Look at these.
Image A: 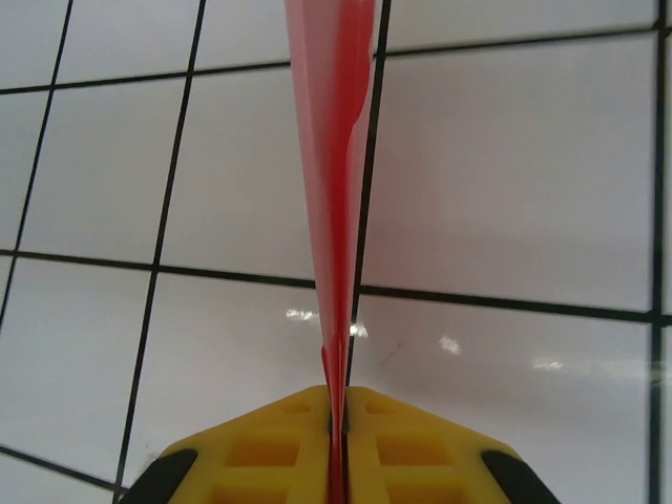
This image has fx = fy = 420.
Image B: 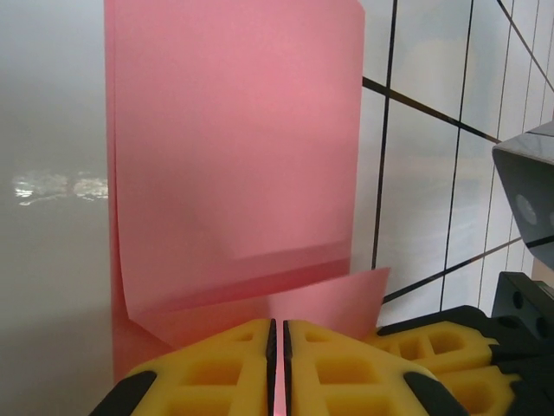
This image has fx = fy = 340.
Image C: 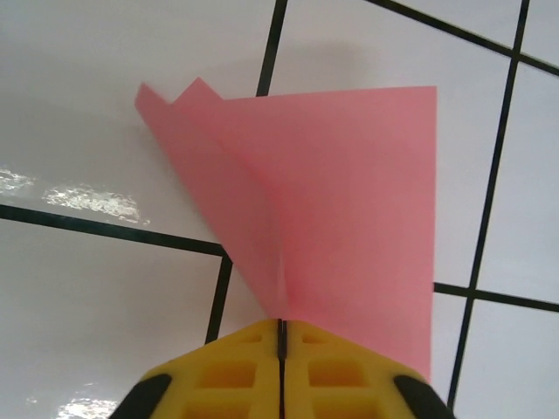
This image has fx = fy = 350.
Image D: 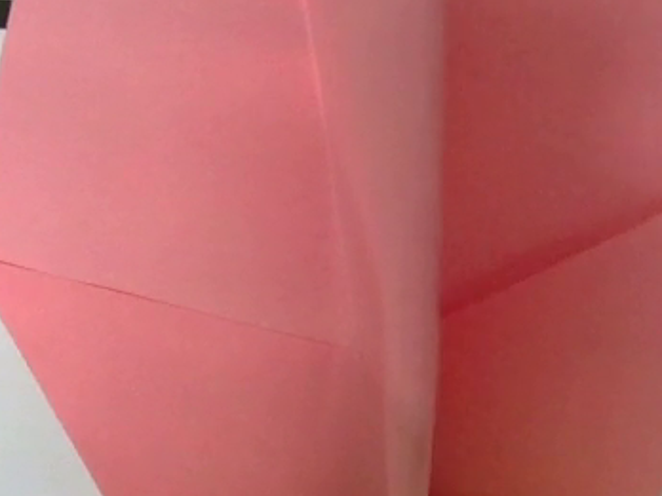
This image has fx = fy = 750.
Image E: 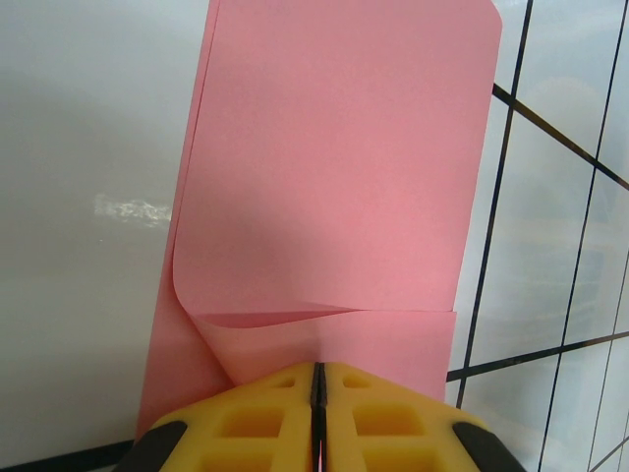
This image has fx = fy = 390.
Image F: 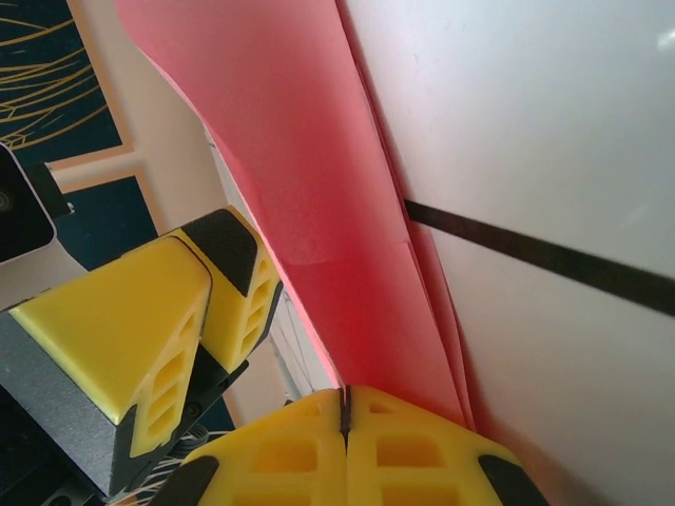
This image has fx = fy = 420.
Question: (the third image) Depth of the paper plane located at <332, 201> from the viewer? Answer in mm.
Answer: Around 122 millimetres.

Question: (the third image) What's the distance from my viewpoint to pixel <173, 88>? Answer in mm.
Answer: The camera is 109 millimetres from pixel <173, 88>.

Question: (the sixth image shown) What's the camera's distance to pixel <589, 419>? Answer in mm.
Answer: I'd say 53 millimetres.

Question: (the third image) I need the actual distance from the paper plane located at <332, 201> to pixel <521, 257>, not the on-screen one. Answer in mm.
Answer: The distance is about 90 millimetres.

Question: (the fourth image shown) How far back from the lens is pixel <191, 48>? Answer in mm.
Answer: Approximately 97 millimetres.

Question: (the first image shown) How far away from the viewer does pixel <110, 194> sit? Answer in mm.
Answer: I'd say 215 millimetres.

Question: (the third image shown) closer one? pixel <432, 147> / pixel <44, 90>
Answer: It looks like pixel <44, 90> is nearer.

